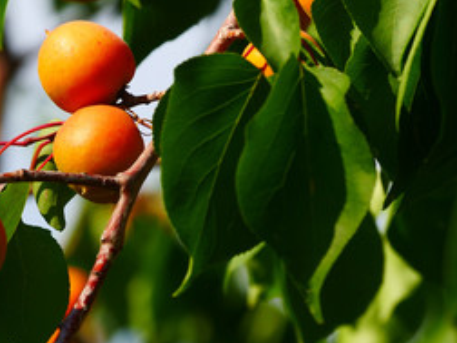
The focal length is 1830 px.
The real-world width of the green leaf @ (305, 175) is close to 5.2 centimeters.
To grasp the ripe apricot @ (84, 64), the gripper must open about 4.2 centimeters.
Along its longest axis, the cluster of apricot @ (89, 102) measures 8.0 centimeters.
